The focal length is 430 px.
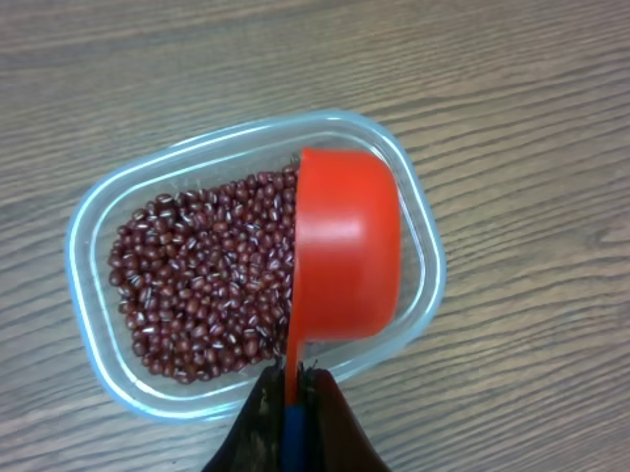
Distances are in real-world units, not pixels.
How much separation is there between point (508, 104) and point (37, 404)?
0.343 metres

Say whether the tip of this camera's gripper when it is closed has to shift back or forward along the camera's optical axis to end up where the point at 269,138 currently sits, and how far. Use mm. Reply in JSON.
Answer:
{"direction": "forward", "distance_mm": 100}

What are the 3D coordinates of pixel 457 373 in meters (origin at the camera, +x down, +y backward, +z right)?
(0.082, -0.258, 0.086)

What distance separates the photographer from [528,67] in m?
0.297

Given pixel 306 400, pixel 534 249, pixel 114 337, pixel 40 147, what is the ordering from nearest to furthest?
pixel 306 400 → pixel 114 337 → pixel 40 147 → pixel 534 249

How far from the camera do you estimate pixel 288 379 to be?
0.085 metres

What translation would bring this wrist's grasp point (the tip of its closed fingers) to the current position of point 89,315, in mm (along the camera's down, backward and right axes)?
(-2, -77, -90)

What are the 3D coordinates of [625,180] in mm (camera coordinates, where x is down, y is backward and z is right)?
(-38, -291, 211)

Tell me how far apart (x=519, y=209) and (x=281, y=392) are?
0.815ft

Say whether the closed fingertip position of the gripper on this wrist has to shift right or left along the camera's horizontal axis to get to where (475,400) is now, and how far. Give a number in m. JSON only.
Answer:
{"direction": "right", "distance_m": 0.098}

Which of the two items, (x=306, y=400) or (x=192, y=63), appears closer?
(x=306, y=400)

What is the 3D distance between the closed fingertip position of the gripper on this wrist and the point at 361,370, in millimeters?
95

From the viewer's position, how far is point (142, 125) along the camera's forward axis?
0.260 meters

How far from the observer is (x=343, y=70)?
28.0 cm

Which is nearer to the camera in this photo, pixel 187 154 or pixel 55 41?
pixel 187 154

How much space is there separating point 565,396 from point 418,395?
0.093m

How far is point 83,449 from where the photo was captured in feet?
0.750

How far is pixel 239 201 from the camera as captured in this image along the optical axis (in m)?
0.226

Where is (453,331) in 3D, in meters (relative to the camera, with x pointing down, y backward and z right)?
(0.058, -0.262, 0.084)

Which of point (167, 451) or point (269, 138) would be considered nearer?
point (269, 138)

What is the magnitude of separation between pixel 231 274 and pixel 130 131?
11.6 cm

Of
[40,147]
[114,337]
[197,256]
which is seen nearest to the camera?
[114,337]

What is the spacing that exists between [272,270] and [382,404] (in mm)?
105

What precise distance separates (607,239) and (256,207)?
23.2 centimetres

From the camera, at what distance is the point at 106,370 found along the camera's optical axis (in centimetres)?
16.8

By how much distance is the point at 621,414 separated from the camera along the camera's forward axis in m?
0.265

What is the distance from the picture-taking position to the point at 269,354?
21.2cm
